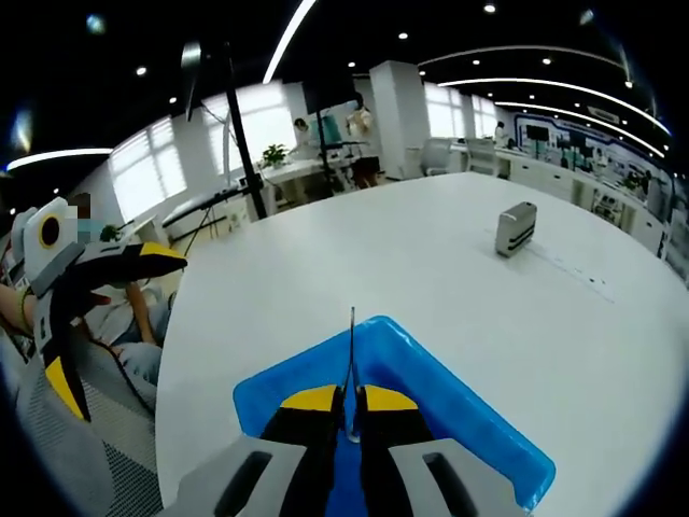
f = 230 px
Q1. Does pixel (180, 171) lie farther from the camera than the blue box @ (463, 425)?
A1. Yes

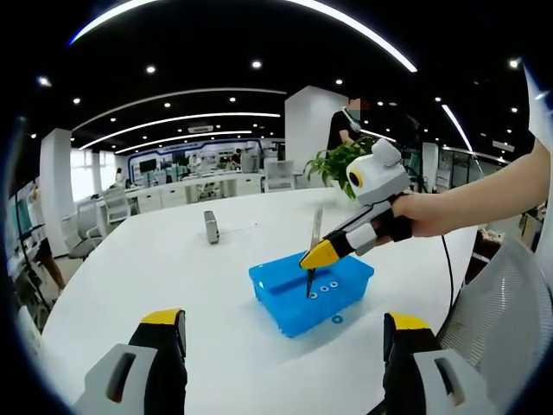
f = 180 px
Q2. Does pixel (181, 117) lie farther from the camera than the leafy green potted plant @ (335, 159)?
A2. Yes

